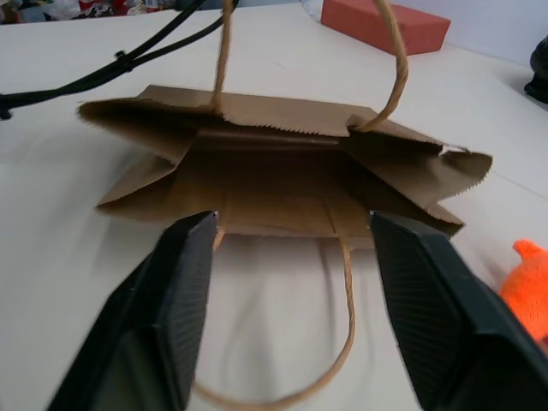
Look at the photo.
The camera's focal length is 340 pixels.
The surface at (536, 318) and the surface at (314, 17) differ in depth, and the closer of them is the surface at (536, 318).
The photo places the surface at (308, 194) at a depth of 8.8 in.
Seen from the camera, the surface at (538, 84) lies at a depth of 18.5 in.
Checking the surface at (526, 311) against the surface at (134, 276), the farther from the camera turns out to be the surface at (526, 311).
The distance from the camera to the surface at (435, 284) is 2.4 in.
